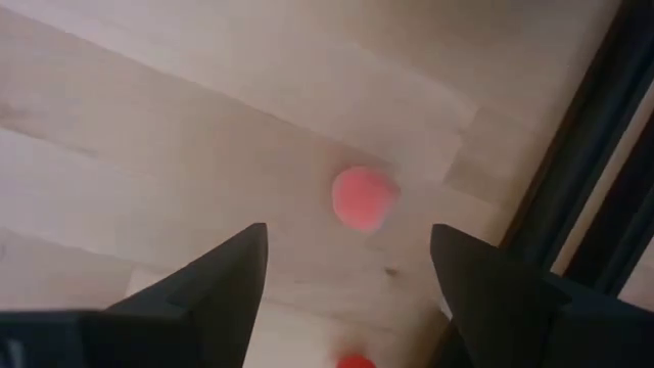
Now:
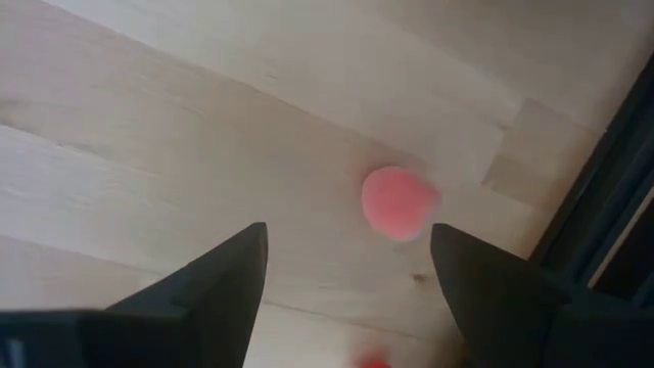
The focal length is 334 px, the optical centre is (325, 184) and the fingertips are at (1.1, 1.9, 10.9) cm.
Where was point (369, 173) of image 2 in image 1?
[338, 173]
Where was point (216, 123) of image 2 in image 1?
[207, 131]
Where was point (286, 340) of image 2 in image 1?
[270, 334]
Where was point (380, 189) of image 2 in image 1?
[349, 188]
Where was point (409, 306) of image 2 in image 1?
[384, 300]
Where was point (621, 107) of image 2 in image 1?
[566, 114]
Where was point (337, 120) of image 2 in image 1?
[310, 127]
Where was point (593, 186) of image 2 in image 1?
[545, 185]
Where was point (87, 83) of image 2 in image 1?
[92, 96]
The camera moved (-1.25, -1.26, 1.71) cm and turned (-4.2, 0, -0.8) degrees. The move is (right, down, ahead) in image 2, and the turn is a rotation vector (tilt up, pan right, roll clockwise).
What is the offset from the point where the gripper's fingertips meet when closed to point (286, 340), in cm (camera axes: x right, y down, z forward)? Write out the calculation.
Match in image 1: (270, 334)
Lens distortion: small
Without the rotation = (270, 334) rotated by (4.2, 0, 0.8) degrees = (270, 305)
Shift in y = 305 − 340 = -35 px
Pixels from centre = 305 − 184 = 121 px
Depth = (focal length × move down − pixels from centre × move ahead) ÷ shift = (334 × (-1.26) − 121 × 1.71) ÷ (-35) = (-420.84 − 206.91) ÷ (-35) = -627.75 ÷ (-35) = 17.9 cm
Right of the camera = (x − centre x) × depth ÷ focal length = (286 − 325) × 17.9 ÷ 334 = -2.1 cm
Down from the camera = (y − centre y) × depth ÷ focal length = (340 − 184) × 17.9 ÷ 334 = 8.4 cm
Offset = (right, down, depth) − fingertips = (-2.1, 8.4, 17.9) − (1.1, 1.9, 10.9) = (-3.2, 6.5, 7.0) cm
Would the fingertips close on that exact spot? no
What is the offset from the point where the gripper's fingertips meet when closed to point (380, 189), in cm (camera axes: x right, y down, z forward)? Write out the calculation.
Match in image 1: (349, 188)
Lens distortion: small
Without the rotation = (349, 188) rotated by (4.2, 0, 0.8) degrees = (349, 164)
Shift in x = 349 − 380 = -31 px
Pixels from centre = 349 − 325 = 24 px
Depth = (focal length × move right − pixels from centre × move ahead) ÷ shift = (334 × (-1.25) − 24 × 1.71) ÷ (-31) = (-417.5 − 41.04) ÷ (-31) = -458.54 ÷ (-31) = 14.8 cm
Right of the camera = (x − centre x) × depth ÷ focal length = (380 − 325) × 14.8 ÷ 334 = 2.4 cm
Down from the camera = (y − centre y) × depth ÷ focal length = (189 − 184) × 14.8 ÷ 334 = 0.2 cm
Offset = (right, down, depth) − fingertips = (2.4, 0.2, 14.8) − (1.1, 1.9, 10.9) = (1.3, -1.7, 3.9) cm
Would the fingertips close on that exact spot? no
